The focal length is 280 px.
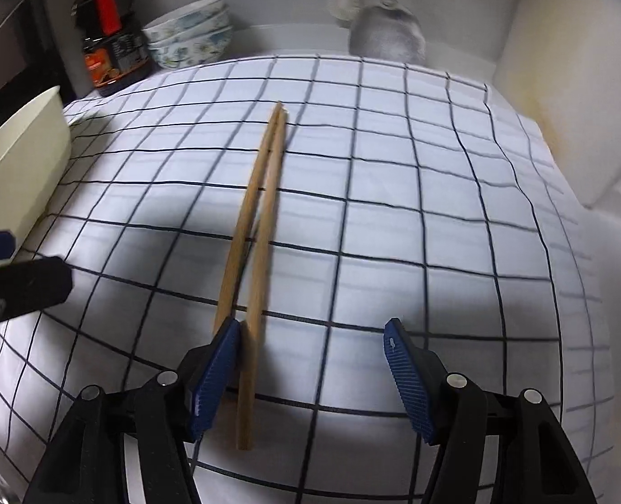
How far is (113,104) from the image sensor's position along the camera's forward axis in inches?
10.25

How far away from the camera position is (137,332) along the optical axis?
12.0 cm

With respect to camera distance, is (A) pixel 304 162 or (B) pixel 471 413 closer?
(B) pixel 471 413

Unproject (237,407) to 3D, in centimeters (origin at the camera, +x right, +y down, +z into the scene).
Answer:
(-3.1, 6.6, 10.3)

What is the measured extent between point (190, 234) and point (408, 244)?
0.410 ft

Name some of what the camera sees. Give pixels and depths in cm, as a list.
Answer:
- chopsticks [260,240]: 14.8 cm
- cloth [400,206]: 16.4 cm

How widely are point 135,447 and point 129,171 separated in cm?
20.0

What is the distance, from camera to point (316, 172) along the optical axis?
0.587 feet

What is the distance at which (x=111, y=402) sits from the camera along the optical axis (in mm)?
61

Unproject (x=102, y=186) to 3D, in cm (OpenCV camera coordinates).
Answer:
(-17.3, -5.6, 18.1)

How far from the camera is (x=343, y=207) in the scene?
0.536ft

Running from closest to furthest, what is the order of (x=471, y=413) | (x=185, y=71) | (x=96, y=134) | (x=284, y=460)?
(x=471, y=413) < (x=284, y=460) < (x=96, y=134) < (x=185, y=71)

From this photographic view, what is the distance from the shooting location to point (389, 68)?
240 millimetres

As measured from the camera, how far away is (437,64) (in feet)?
1.069

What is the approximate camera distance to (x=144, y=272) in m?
0.139

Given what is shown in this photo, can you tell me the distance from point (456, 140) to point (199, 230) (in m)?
0.216

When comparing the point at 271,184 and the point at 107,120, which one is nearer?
the point at 271,184

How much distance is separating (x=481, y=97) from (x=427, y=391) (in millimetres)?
304
